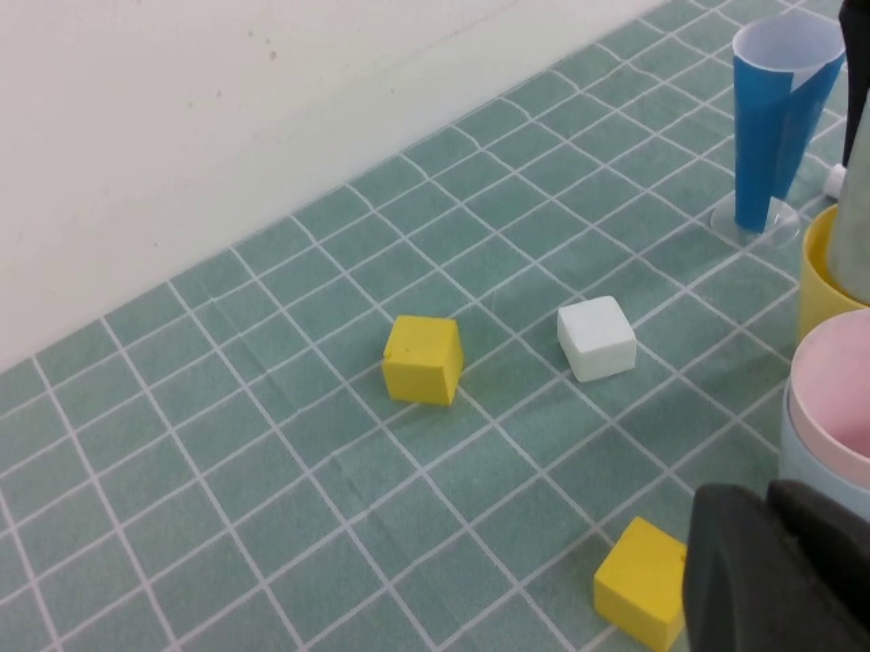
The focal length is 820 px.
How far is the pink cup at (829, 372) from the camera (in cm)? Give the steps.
Actual size ≈ 6.0 cm
Opposite edges: (829, 319), (829, 467)
Size in pixels = 467 − 319 = 148 px
Depth = focal length × actual size / size in pixels = 820 × 6.0 / 148 = 33.2 cm
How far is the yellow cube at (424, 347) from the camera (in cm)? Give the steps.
Actual size ≈ 4.8 cm
Opposite edges: (418, 401), (428, 317)
Size in pixels = √((428 − 418)² + (401 − 317)²) = 85 px
Depth = focal length × actual size / size in pixels = 820 × 4.8 / 85 = 46.3 cm
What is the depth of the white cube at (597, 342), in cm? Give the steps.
Actual size ≈ 4.3 cm
Opposite edges: (586, 300), (607, 375)
Size in pixels = √((607 − 586)² + (375 − 300)²) = 78 px
Depth = focal length × actual size / size in pixels = 820 × 4.3 / 78 = 45.2 cm
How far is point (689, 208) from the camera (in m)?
0.56
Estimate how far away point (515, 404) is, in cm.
46.7
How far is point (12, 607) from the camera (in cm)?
42.7
